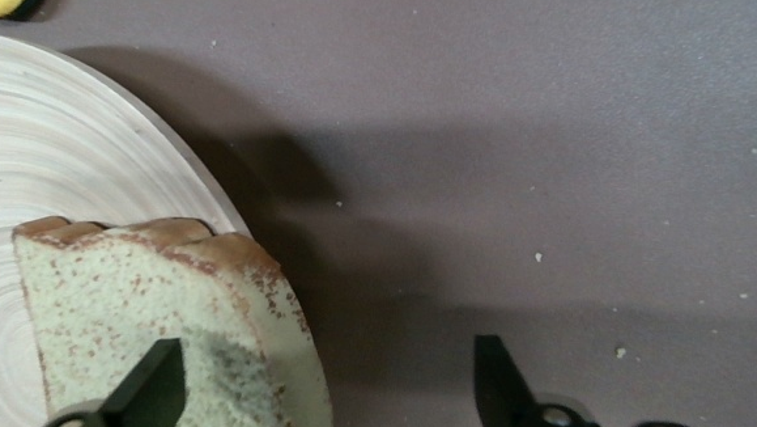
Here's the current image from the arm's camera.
gripper translation to the bread:
0.08 m to the left, 0.01 m up, 0.01 m forward.
claw alignment to the plate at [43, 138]:
0.13 m to the left, 0.06 m up.
end effector to the plate axial:
0.06 m.
